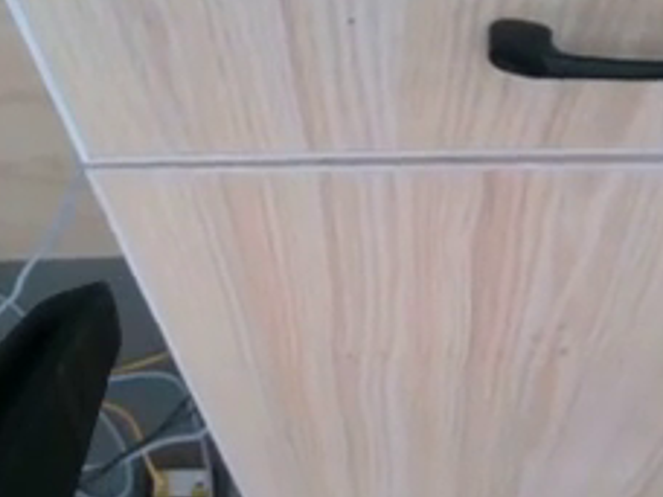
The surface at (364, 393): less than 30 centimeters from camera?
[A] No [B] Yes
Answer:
A
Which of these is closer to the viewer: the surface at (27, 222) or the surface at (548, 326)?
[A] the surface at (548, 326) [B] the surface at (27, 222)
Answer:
A
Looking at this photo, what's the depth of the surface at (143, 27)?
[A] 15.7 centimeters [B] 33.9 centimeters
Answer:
B
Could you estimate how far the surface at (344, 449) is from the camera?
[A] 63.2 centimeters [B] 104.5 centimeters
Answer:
A
